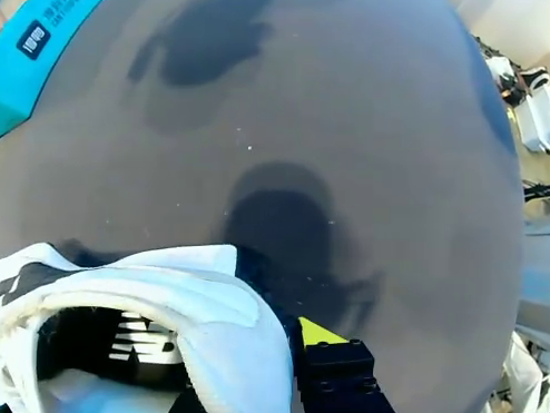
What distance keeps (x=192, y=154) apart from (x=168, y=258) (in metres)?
0.080

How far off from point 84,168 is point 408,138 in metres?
0.279

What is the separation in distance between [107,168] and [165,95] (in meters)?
0.078

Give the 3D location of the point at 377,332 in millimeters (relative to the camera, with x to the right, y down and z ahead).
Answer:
(75, 90, 142)

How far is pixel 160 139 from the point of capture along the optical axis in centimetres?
16.2

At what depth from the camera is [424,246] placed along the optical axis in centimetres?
15.1

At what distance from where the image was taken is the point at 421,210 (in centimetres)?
15.5

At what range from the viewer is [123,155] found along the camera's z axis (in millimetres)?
160

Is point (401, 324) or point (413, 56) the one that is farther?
point (413, 56)

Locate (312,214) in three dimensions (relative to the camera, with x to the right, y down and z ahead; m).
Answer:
(0.025, 0.005, 0.154)

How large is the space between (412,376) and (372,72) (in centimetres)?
26.7

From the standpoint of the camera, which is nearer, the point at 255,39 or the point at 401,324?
the point at 401,324

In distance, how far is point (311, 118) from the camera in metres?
0.164

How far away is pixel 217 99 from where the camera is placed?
0.167 metres

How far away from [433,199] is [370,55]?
0.472 feet

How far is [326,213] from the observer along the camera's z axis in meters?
0.154

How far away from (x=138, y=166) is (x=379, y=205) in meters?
0.181

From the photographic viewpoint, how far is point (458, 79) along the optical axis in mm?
177

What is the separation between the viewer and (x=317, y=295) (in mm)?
146

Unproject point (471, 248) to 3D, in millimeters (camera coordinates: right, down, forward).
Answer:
(172, 32, 151)

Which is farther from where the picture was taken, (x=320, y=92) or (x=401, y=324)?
(x=320, y=92)
